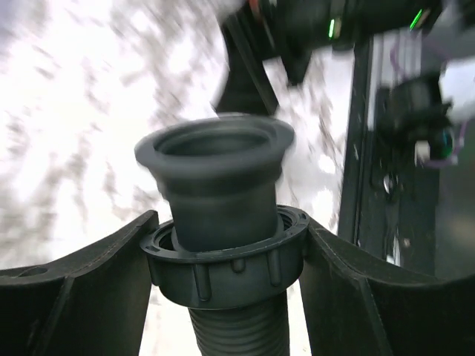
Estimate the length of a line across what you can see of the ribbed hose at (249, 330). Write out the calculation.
Actual size ≈ 4.0 cm
Endpoints: (196, 340), (288, 323)
Size in the image = √((288 - 196)² + (340 - 323)²) = 94 px
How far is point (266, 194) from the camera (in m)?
0.106
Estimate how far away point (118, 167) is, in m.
0.516
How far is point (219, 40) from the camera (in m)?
0.574
